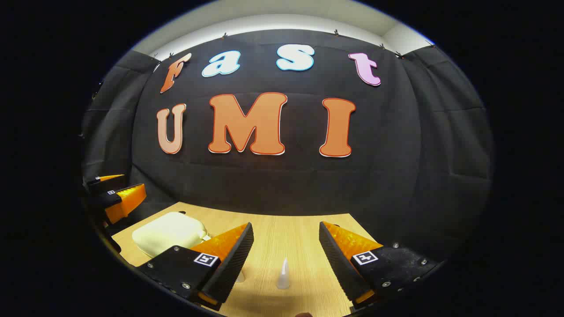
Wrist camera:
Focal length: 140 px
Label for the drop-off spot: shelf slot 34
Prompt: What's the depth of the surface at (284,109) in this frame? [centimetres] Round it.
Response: 57

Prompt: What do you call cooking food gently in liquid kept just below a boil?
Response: Simmering

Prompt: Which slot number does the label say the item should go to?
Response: Slot 34

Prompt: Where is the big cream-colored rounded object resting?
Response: It is on the left side of the wooden table, next to the left gripper jaw.

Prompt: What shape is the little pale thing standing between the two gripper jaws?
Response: It is narrow and tapers to a point at the top.

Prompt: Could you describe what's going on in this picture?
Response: A gripper with black and orange jaws reaches over a light wooden table with a few objects on it. Behind the table, a black curtain carries big colorful letters spelling "Fast UMI". The view is rounded, as if through a fisheye lens.

